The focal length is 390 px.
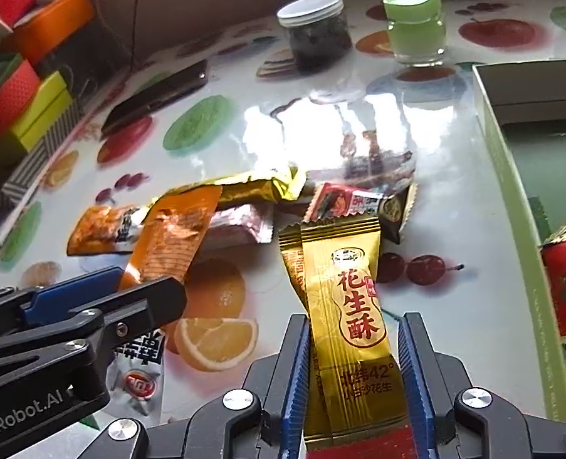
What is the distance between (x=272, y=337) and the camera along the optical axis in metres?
0.193

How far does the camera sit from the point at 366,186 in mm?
235

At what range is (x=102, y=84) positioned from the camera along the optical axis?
0.684 m

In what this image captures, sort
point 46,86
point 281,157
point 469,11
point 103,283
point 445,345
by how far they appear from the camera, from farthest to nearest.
point 46,86 → point 469,11 → point 281,157 → point 103,283 → point 445,345

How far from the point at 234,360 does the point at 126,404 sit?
6.3 centimetres

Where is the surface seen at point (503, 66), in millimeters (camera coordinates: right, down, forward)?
(143, -111, 210)

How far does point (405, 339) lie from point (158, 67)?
24.82 inches

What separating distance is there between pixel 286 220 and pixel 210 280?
6.0cm

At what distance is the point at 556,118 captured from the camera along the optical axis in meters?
0.207

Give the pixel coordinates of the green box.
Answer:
[503, 188]

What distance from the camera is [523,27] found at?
30.5 centimetres

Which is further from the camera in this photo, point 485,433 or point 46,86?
point 46,86

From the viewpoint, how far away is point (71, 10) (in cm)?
56.2

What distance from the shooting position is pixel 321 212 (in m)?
0.221

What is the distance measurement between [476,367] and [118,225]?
0.276m

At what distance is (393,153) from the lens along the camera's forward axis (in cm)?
24.7

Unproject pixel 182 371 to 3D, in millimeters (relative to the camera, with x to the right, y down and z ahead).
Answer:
(-58, 78, 199)

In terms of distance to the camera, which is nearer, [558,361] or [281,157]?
[558,361]

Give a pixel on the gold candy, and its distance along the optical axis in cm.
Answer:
(346, 312), 11.5 cm
